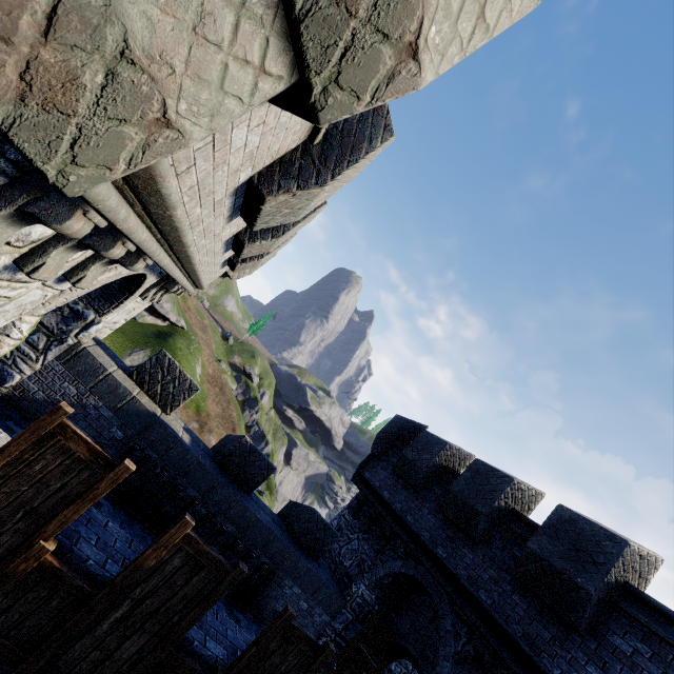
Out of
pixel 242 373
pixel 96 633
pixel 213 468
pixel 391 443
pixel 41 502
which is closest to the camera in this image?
pixel 41 502

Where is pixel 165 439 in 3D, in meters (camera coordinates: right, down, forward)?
(-3.87, 2.32, 7.61)

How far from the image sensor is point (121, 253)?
3340 millimetres

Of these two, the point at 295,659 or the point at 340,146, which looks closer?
the point at 340,146

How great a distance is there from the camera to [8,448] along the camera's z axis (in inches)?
139

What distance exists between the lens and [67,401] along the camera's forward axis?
274 inches

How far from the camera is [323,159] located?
3713mm

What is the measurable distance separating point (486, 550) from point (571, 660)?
2.36 m

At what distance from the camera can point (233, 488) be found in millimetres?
8398

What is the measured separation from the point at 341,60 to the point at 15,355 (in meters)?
8.14

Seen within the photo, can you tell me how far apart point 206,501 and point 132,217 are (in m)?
7.38

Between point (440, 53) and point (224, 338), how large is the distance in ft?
242

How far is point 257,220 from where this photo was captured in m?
4.30

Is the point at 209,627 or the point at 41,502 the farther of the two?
the point at 209,627

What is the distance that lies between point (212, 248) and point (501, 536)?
9.00m

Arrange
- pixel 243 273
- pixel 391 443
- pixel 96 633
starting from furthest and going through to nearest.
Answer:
1. pixel 391 443
2. pixel 243 273
3. pixel 96 633

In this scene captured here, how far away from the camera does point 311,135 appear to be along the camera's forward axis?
353cm

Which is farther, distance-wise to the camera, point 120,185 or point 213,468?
point 213,468

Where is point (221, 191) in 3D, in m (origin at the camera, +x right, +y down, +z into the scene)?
(-1.11, -1.41, 3.25)

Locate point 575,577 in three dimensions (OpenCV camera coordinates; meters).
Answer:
(4.38, 4.42, 6.18)

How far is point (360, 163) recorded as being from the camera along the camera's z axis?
390 cm

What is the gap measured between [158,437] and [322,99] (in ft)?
25.5

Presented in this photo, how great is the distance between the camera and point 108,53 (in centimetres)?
131
